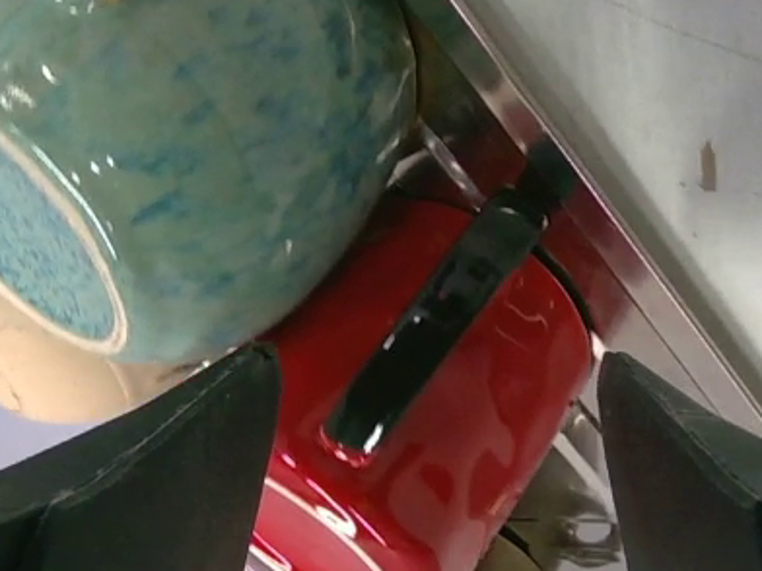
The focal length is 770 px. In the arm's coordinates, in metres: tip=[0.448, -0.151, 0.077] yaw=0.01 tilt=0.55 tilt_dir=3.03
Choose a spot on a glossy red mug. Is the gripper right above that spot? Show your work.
Glossy red mug: pixel (436, 362)
Going straight down, the gripper lands at: (506, 276)
Gap right in the picture ≈ -0.005 m
Gap up in the picture ≈ -0.009 m
Picture right, in the arm's axes = (cos(yaw), sin(yaw)) = (cos(0.01), sin(0.01)) = (1.000, 0.010)
Picture up, in the arm's axes = (-sin(yaw), cos(yaw)) = (-0.010, 1.000)
Move = gap right × picture right + gap up × picture up = -0.005 × (1.000, 0.010) + (-0.009) × (-0.010, 1.000) = (-0.005, -0.009) m
Target = tip + move = (0.448, -0.151) + (-0.005, -0.009) = (0.443, -0.160) m
Distance to move = √((-0.005)² + (-0.009)²) = 0.010 m
Lined up (within 0.02 m)? 0.010 < 0.02, so yes
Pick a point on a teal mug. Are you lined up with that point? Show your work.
Teal mug: pixel (129, 61)
Going straight down, the gripper lands at: (506, 276)
Gap right in the picture ≈ -0.050 m
Gap up in the picture ≈ 0.057 m
Picture right, in the arm's axes = (cos(yaw), sin(yaw)) = (cos(0.01), sin(0.01)) = (1.000, 0.010)
Picture up, in the arm's axes = (-sin(yaw), cos(yaw)) = (-0.010, 1.000)
Move = gap right × picture right + gap up × picture up = -0.050 × (1.000, 0.010) + 0.057 × (-0.010, 1.000) = (-0.051, 0.057) m
Target = tip + move = (0.448, -0.151) + (-0.051, 0.057) = (0.397, -0.094) m
Distance to move = √((-0.051)² + 0.057²) = 0.076 m
Lined up (within 0.02 m)? 0.076 ≥ 0.02, so no
